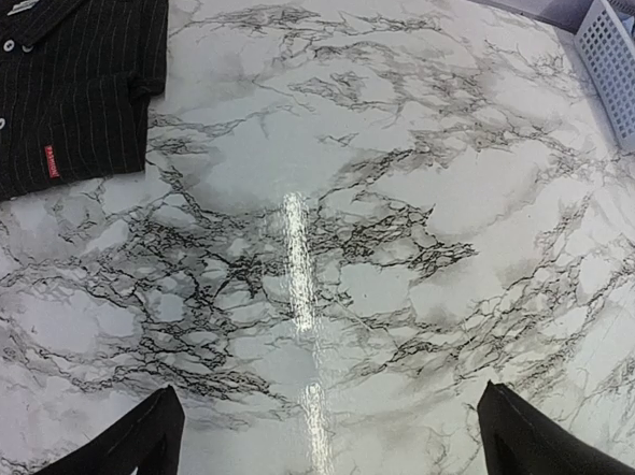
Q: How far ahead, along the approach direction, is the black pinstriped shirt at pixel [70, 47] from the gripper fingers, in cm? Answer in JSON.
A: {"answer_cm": 22.2}
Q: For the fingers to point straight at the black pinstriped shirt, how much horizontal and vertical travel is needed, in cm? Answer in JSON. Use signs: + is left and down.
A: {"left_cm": 23.1, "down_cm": -13.0}
